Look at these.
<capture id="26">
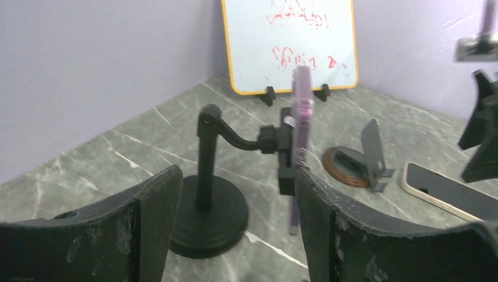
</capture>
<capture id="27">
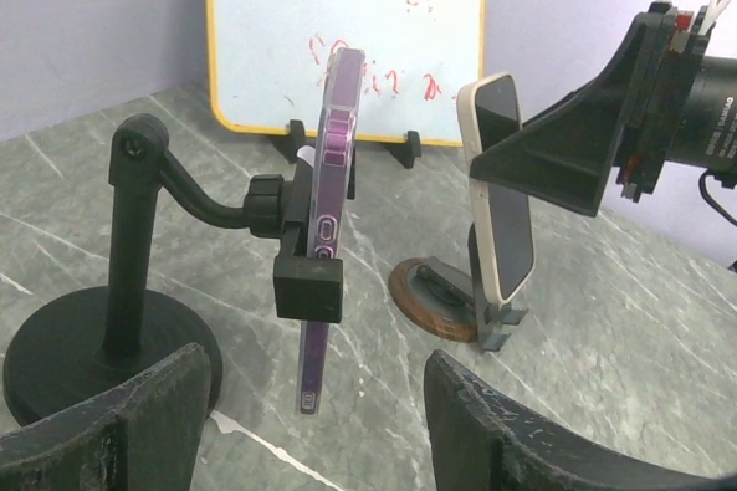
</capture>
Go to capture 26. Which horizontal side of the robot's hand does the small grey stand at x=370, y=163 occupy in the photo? Right.
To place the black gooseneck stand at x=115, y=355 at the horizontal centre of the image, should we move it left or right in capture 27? Right.
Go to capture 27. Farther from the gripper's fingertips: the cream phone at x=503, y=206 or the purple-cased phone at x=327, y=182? The cream phone.
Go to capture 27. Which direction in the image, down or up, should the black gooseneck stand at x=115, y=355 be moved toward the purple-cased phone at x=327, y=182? Up.
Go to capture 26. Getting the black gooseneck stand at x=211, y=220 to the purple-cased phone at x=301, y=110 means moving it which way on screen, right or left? Right.
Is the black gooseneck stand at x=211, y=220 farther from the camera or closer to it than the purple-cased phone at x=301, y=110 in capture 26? Farther.
